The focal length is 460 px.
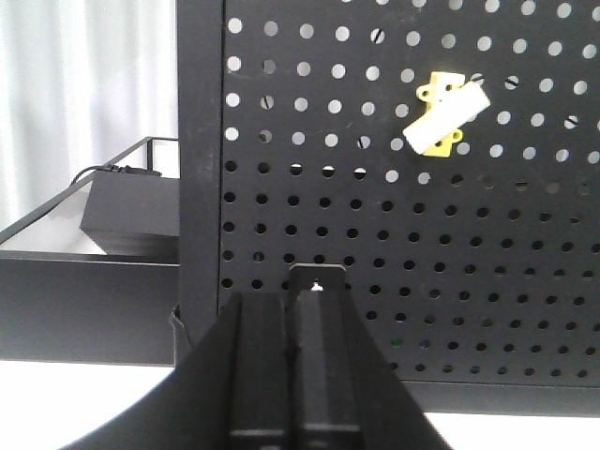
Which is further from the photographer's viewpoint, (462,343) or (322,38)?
(462,343)

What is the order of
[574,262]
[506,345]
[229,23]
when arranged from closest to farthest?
[229,23]
[574,262]
[506,345]

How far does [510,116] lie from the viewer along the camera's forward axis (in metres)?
0.218

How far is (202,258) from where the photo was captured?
9.36 inches

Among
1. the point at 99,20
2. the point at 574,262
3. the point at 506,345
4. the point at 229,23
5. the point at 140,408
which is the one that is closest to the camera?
the point at 140,408

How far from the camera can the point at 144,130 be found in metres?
0.954

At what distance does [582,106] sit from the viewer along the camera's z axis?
217mm

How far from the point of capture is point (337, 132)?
21.9 centimetres

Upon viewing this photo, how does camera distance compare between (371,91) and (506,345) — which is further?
(506,345)

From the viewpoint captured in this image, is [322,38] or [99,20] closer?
[322,38]

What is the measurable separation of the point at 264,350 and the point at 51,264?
0.760ft

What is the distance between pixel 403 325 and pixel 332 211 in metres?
0.079

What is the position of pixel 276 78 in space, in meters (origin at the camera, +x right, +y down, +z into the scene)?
(-0.006, -0.058, 0.211)

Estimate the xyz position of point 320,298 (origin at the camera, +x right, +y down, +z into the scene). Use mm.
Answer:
(7, 20, 99)

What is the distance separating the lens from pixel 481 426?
26.9 centimetres

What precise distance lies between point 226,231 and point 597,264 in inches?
7.67

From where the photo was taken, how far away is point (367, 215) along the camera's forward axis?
0.765ft

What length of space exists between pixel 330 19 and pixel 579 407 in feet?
0.867

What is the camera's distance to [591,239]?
0.239 metres

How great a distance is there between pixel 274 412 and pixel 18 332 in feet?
0.905

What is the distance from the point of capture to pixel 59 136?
94.2 centimetres

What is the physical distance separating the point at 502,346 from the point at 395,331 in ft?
0.201

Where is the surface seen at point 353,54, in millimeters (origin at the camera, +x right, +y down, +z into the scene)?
(29, -68, 209)
